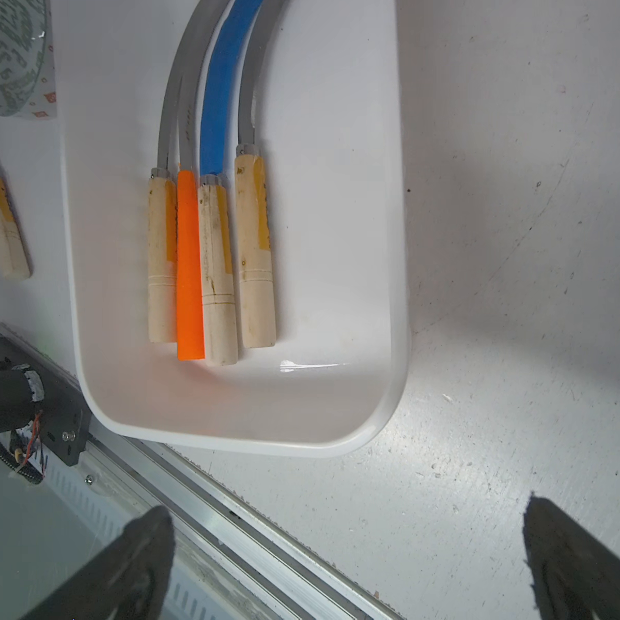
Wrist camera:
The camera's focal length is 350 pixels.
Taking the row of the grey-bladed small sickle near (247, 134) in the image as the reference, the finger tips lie below it.
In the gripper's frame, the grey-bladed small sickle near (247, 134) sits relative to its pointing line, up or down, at 8.8 cm up.
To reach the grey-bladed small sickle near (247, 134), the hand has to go left.
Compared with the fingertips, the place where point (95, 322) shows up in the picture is higher.
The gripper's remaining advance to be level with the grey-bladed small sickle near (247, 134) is 21.8 cm.
